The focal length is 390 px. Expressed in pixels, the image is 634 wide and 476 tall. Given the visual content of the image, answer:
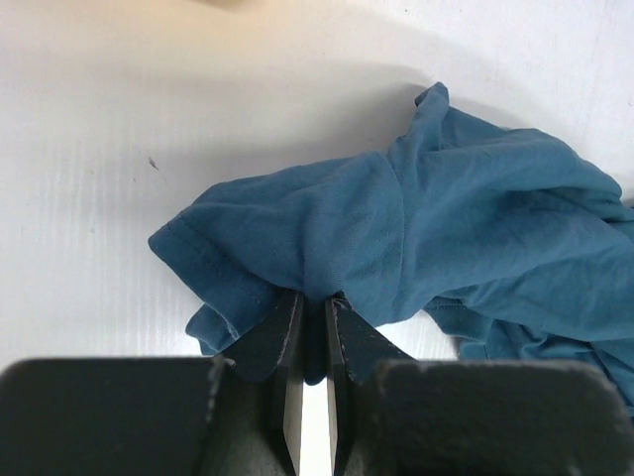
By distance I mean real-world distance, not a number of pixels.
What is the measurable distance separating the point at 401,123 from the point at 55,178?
0.206m

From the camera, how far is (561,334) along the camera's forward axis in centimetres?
25.1

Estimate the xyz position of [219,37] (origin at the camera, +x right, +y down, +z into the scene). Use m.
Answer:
(-0.053, -0.121, 0.221)

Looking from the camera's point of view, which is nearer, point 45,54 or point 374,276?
point 374,276

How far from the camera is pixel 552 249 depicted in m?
0.221

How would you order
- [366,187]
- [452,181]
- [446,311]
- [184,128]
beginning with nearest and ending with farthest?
1. [366,187]
2. [452,181]
3. [184,128]
4. [446,311]

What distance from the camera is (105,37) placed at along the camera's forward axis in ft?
0.682

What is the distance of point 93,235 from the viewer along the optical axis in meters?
0.222

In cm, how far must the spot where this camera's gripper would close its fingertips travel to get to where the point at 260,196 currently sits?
4.4

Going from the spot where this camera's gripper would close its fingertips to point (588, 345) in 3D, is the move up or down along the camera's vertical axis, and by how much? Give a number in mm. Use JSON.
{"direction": "down", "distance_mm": 51}

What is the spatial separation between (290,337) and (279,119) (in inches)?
6.91

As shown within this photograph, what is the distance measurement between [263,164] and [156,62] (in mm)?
80

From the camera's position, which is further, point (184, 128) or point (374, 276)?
point (184, 128)

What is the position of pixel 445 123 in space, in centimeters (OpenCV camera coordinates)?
(8.1, -7.6, 23.5)

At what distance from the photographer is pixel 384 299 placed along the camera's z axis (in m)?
0.167

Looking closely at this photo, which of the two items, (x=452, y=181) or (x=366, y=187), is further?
(x=452, y=181)

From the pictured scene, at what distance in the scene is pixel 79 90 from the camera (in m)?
0.209

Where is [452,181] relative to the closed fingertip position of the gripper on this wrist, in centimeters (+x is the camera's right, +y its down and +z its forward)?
(7.0, -5.0, 4.2)

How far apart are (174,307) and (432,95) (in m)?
0.201

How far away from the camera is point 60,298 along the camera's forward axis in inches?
8.79

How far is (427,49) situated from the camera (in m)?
0.248

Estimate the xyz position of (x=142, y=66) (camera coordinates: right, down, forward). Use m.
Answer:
(-0.094, -0.100, 0.214)

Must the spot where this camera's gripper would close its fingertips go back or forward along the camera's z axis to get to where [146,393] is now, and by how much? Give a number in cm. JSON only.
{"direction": "back", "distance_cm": 11.7}

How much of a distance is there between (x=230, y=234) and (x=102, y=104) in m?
0.134

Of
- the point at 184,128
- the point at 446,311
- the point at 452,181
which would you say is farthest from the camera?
the point at 446,311

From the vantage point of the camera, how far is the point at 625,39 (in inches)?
10.82
